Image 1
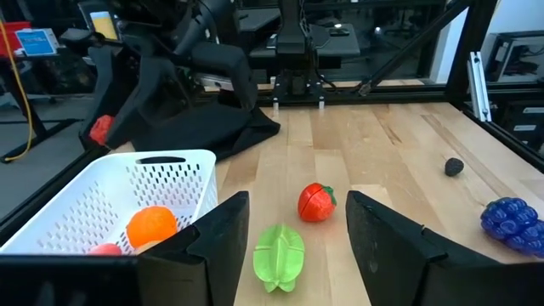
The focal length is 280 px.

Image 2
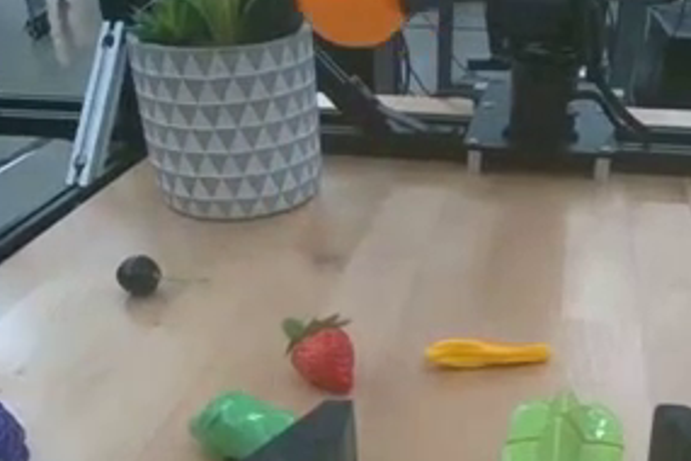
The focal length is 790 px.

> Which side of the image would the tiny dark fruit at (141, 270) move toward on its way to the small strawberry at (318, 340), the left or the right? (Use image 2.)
Right.
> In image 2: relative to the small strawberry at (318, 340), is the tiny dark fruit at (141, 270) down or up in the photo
Up.
